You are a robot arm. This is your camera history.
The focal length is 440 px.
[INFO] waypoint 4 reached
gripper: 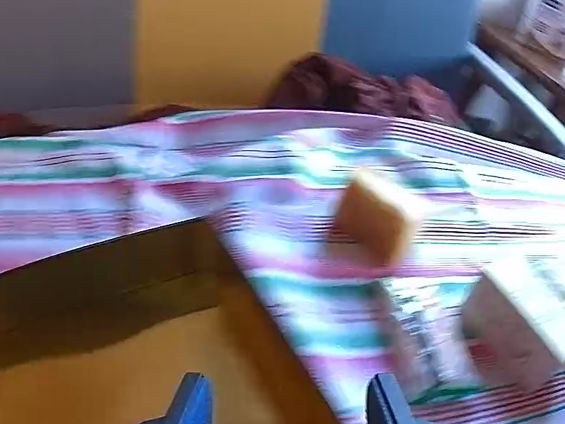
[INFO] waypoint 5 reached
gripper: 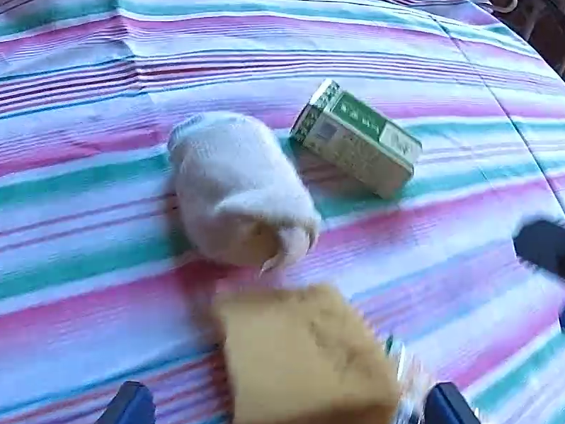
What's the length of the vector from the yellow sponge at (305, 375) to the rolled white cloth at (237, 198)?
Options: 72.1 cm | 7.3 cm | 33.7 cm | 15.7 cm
7.3 cm
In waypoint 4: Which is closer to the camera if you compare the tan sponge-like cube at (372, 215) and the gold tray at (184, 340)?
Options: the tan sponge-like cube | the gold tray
the gold tray
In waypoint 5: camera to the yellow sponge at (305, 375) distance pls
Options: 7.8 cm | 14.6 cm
14.6 cm
